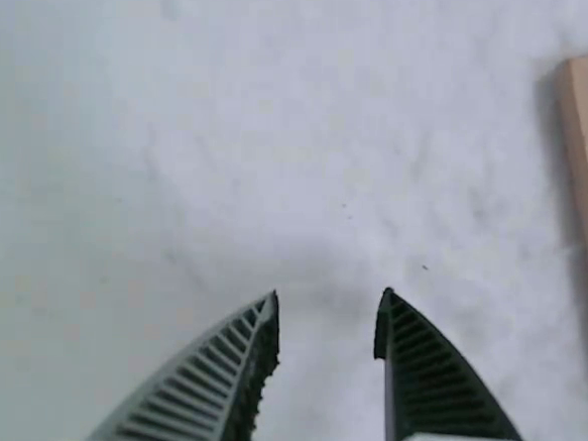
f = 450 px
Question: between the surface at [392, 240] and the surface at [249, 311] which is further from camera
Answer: surface at [392, 240]

